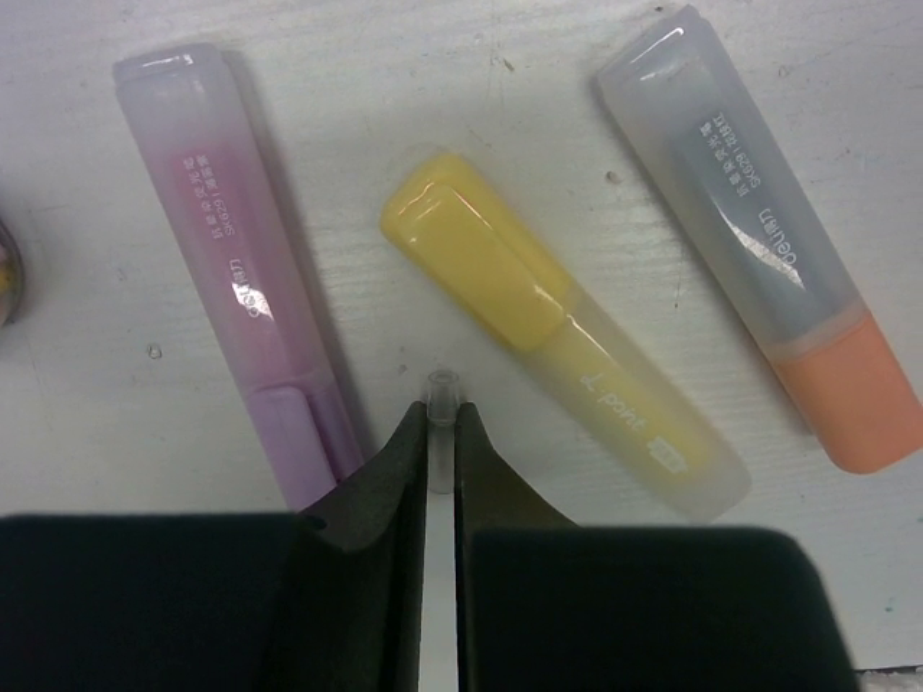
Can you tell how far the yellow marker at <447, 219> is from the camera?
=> Approximately 4.6 inches
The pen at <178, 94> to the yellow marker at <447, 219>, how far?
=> Approximately 2.3 inches
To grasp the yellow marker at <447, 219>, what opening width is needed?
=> Approximately 0.9 inches
